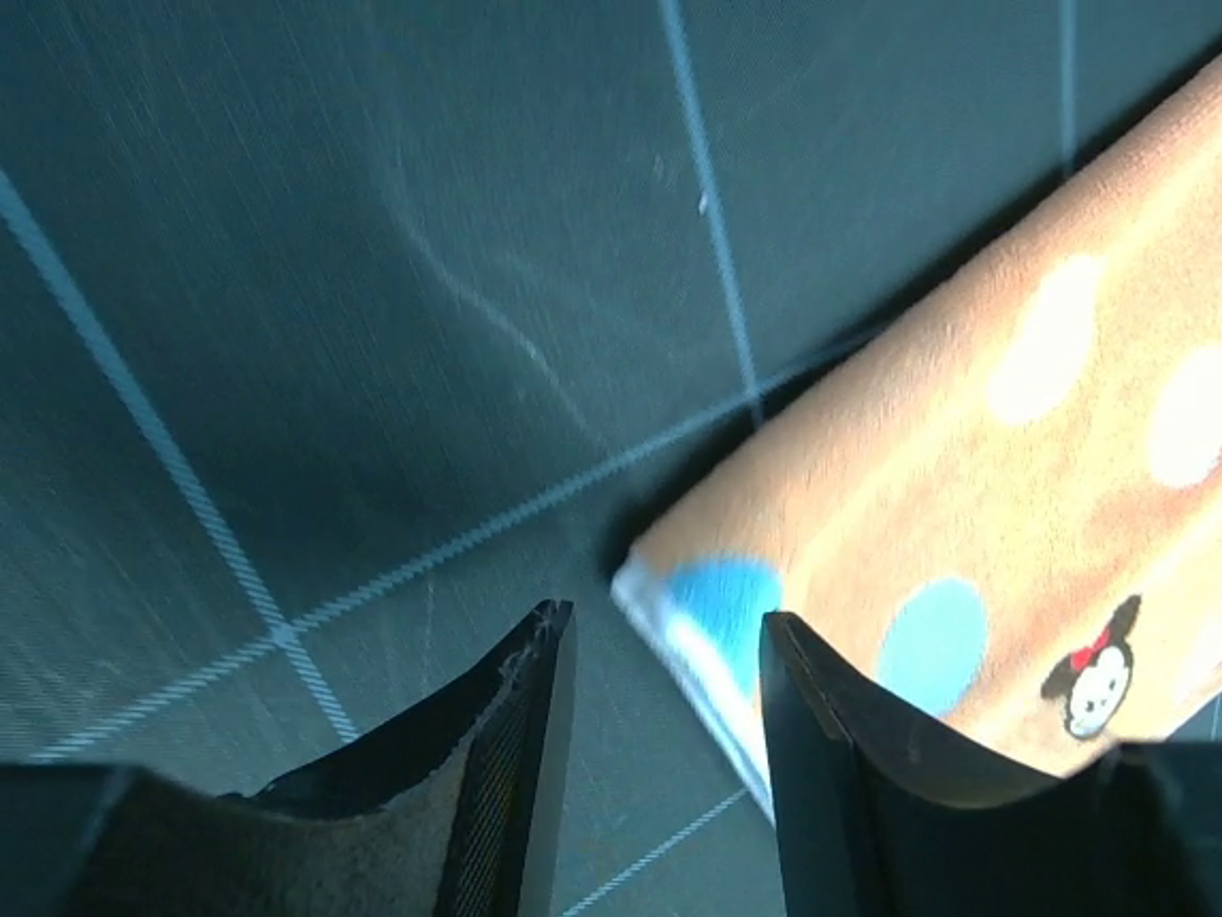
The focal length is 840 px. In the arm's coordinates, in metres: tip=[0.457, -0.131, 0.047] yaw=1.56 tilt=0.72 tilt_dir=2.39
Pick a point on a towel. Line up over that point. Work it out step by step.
Towel: at (1026, 510)
Spot straight below the gripper: (584, 552)
Offset right in the image ≈ 0.135 m
Offset up in the image ≈ -0.014 m, ignoring height (the point only appears above the landing spot because of the viewpoint)
Image right, in the arm's axes = (cos(yaw), sin(yaw)) = (cos(1.56), sin(1.56)) = (0.011, 1.000)
Image up, in the arm's axes = (-sin(yaw), cos(yaw)) = (-1.000, 0.011)
Move = offset right × image right + offset up × image up = 0.135 × (0.011, 1.000) + (-0.014) × (-1.000, 0.011) = (0.015, 0.135) m
Goal = tip + move = (0.457, -0.131) + (0.015, 0.135) = (0.472, 0.004) m
Distance to move = √(0.015² + 0.135²) = 0.136 m
Lined up already (within 0.02 m)? 0.136 ≥ 0.02, so no
